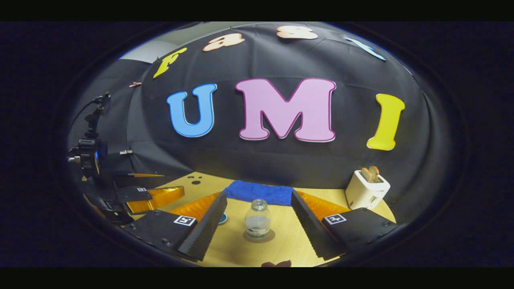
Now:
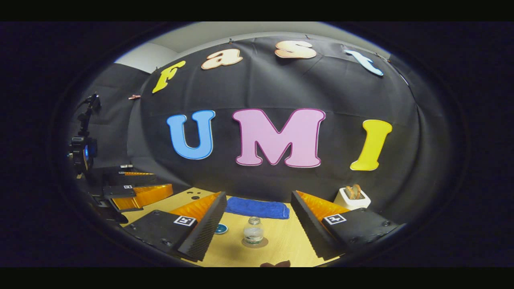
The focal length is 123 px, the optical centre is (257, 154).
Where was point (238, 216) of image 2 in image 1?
[241, 202]
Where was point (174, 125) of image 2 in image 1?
[173, 103]
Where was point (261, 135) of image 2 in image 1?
[267, 104]
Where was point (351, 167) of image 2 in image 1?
[368, 145]
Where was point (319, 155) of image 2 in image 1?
[332, 127]
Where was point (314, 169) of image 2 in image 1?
[327, 145]
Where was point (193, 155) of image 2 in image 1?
[193, 132]
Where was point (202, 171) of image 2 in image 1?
[204, 152]
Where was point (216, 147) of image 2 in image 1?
[218, 121]
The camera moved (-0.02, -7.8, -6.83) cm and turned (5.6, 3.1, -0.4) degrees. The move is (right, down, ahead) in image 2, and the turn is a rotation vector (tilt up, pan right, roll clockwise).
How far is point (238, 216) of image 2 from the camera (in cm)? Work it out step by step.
In image 1: (241, 202)
Lens distortion: too large to triangulate
Depth by eye ≈ 57.0 cm
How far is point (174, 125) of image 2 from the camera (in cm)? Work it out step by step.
In image 1: (173, 103)
Lens distortion: too large to triangulate
Depth by eye ≈ 54.2 cm
